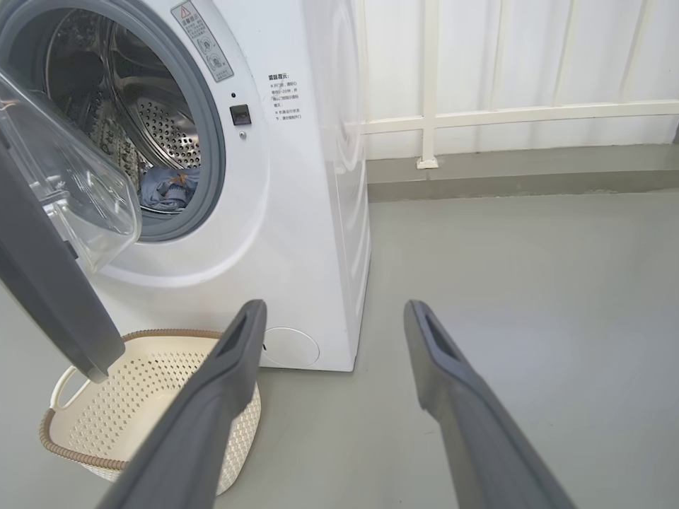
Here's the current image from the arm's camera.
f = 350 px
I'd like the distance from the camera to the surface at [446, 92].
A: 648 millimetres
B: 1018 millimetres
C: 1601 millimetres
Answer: B
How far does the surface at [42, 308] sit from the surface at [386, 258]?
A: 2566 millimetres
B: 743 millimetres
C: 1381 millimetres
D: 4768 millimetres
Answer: B
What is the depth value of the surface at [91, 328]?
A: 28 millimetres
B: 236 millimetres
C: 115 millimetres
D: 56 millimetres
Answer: B
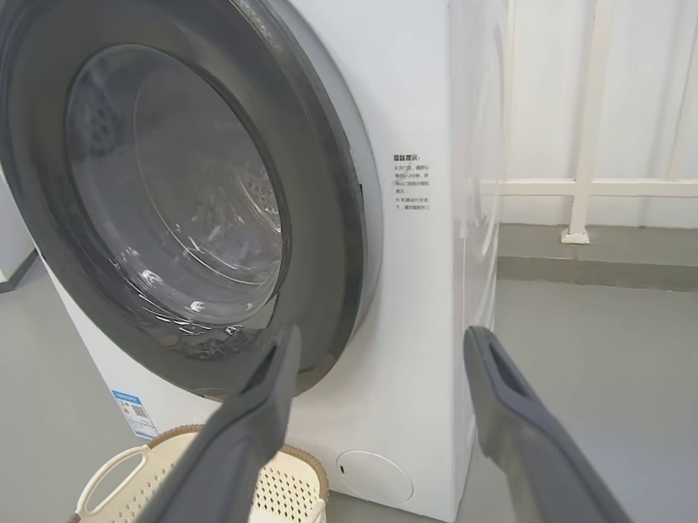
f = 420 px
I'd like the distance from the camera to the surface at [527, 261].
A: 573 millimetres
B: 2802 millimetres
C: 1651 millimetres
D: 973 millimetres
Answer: D
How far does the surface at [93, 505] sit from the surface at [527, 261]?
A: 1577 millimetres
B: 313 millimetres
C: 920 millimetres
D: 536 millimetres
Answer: C
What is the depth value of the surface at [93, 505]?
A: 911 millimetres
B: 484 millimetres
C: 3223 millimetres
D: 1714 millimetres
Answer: B
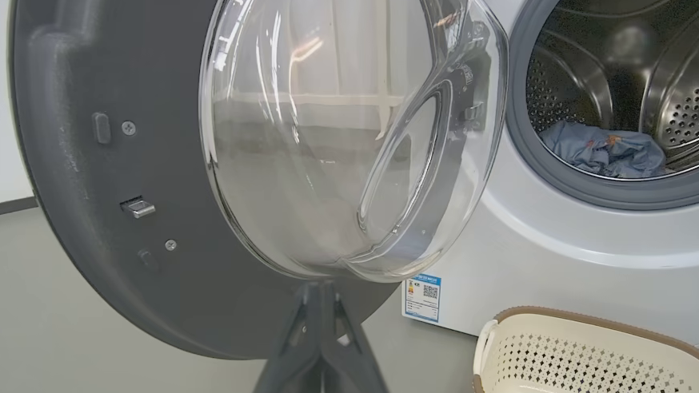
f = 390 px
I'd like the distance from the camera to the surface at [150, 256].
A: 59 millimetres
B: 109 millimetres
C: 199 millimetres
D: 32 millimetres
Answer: C
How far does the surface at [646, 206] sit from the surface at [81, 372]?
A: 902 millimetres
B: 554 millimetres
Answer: A
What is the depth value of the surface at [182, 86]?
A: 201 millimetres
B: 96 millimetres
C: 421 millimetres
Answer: A
